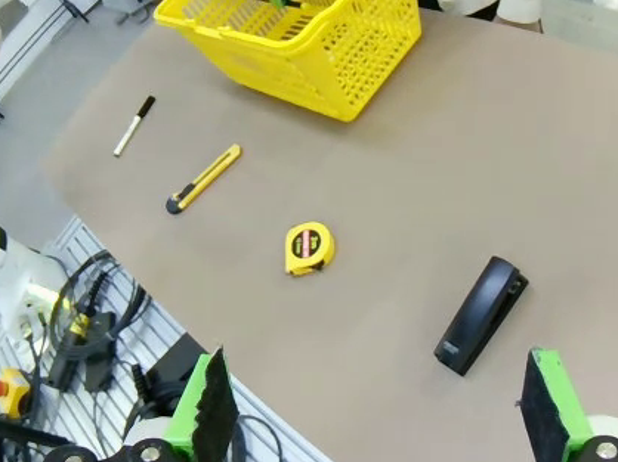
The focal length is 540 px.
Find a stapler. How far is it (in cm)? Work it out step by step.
Location: (482, 313)
Edge pixels: (446, 365), (513, 265)
Apparent size = sqrt((513 - 446)^2 + (365 - 265)^2) = 120 px
Physical size: about 11.3 cm
Distance = focal length * physical size / apparent size = 540 * 11.3 / 120 = 50.9 cm
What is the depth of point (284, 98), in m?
0.783
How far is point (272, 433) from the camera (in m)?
0.690
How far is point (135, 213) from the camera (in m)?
0.813
